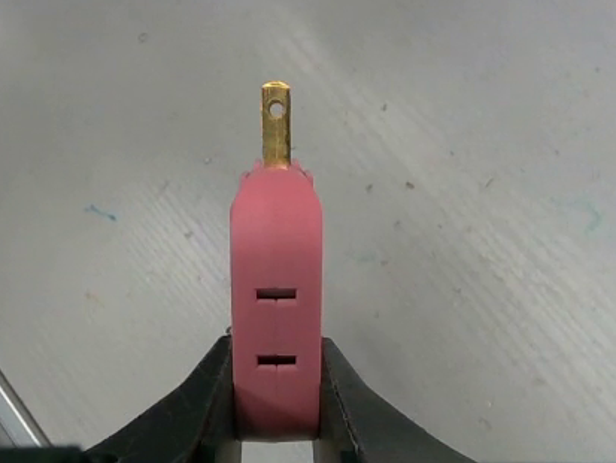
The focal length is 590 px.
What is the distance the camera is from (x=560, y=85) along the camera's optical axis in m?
0.228

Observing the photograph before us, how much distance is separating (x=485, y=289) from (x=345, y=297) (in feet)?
0.173

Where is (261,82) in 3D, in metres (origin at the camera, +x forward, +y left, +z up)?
(0.249, 0.019, 0.061)

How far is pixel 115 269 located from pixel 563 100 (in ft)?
0.626

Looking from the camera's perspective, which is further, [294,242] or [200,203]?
[200,203]

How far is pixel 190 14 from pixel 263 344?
19.3 centimetres

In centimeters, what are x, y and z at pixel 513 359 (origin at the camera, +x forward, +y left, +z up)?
(21.6, -7.6, -4.7)

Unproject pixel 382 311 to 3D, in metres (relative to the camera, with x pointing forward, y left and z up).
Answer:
(0.227, -0.029, -0.031)

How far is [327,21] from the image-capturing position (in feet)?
0.814

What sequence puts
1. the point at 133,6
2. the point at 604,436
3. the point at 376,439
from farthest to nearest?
the point at 133,6 > the point at 604,436 > the point at 376,439

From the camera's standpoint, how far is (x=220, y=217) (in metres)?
0.244

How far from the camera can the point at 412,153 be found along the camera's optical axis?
23.4cm

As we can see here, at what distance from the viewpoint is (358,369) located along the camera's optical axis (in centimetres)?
22.5

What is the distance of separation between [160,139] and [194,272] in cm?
6.0

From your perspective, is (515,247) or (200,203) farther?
(200,203)

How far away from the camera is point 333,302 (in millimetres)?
231

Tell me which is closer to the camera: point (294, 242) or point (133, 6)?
point (294, 242)

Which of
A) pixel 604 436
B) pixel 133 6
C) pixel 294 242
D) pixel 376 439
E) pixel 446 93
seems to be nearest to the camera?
pixel 376 439

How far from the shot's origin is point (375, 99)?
0.240 meters

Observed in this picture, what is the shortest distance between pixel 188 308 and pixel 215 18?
0.124 meters

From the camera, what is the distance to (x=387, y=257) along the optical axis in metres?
0.230

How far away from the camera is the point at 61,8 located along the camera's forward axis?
272 mm

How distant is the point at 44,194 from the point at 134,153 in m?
0.047
